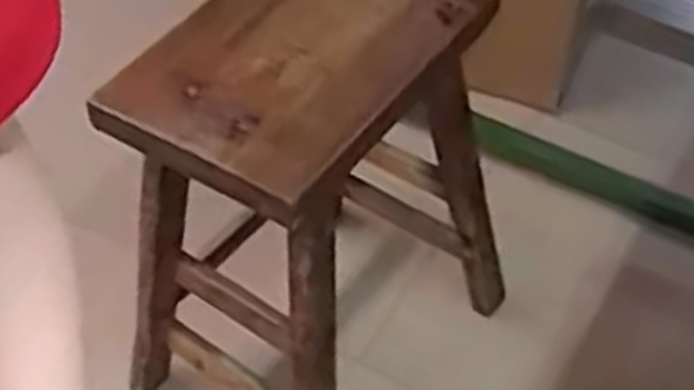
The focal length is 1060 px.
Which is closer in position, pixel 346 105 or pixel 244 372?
pixel 346 105

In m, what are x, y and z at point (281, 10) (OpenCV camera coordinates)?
(-0.055, -0.158, 0.913)

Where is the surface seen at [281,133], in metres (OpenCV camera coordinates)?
(-0.050, -0.048, 0.824)

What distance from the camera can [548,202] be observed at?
4.252 ft

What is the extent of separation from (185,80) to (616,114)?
0.735m

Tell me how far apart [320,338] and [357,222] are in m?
0.342

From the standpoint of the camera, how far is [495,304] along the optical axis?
3.982 ft

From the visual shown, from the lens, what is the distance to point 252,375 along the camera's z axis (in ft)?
3.434

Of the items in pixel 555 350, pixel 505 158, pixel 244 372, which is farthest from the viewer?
pixel 505 158

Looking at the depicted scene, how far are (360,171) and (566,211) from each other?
0.279m

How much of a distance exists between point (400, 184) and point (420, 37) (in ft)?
0.928

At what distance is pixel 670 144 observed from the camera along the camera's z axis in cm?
140.5

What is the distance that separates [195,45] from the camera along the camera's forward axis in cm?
89.1

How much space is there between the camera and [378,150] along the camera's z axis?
1137mm

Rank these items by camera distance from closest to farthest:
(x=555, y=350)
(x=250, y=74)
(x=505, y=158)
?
(x=250, y=74) → (x=555, y=350) → (x=505, y=158)

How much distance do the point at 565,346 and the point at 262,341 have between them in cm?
38.1

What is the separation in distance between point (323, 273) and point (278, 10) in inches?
9.08

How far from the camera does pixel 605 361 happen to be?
1207 mm

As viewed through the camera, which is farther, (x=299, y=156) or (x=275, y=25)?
(x=275, y=25)

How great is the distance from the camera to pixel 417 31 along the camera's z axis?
0.897m

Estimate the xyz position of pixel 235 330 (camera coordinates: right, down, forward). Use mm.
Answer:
(-109, 134, 1048)

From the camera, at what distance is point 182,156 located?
82.1 cm
